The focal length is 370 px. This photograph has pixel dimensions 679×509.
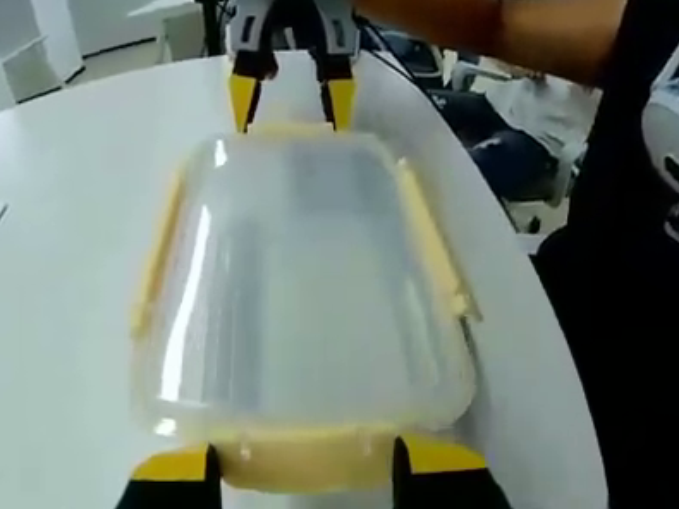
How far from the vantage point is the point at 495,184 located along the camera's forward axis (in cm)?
90.8

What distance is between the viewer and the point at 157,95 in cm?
50.1

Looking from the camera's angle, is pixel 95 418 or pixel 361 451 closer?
pixel 361 451

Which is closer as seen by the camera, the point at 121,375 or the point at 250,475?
the point at 250,475

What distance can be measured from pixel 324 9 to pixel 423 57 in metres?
1.754

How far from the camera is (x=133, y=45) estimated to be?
3604 millimetres

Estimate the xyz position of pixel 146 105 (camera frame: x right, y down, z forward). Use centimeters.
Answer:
(-29.3, -23.8, 47.4)

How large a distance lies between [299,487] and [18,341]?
0.266 meters

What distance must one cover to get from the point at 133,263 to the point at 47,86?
166.04 inches

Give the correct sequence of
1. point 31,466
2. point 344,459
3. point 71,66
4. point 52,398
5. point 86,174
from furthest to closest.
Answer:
point 71,66, point 86,174, point 52,398, point 31,466, point 344,459

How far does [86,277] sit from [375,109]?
1.309ft

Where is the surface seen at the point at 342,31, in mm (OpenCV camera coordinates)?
(7, -173, 244)

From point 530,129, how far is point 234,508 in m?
1.145

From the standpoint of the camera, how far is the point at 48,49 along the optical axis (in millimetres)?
2415

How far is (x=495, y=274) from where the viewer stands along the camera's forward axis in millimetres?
277

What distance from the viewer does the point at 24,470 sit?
0.137 metres

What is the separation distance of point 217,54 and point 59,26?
3.722 metres

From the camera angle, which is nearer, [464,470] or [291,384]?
[464,470]

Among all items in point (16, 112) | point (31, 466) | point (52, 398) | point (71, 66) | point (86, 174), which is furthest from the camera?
point (71, 66)

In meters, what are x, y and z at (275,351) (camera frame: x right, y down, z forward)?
(-0.034, 0.053, 0.190)

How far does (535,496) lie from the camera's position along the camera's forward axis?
0.526ft

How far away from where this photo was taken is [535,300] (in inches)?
10.28

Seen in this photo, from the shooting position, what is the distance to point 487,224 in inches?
12.48
